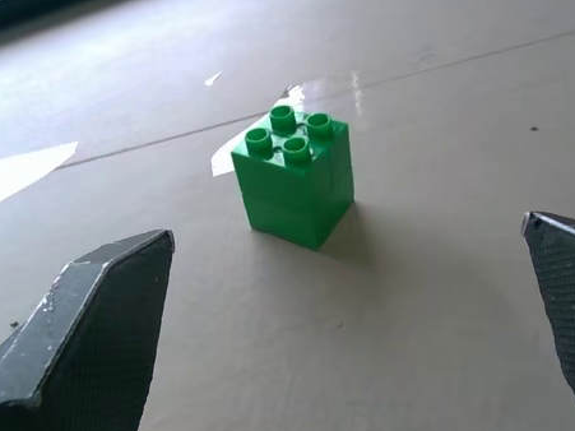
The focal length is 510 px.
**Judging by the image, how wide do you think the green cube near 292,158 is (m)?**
0.049 meters

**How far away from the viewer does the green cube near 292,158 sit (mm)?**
166 millimeters

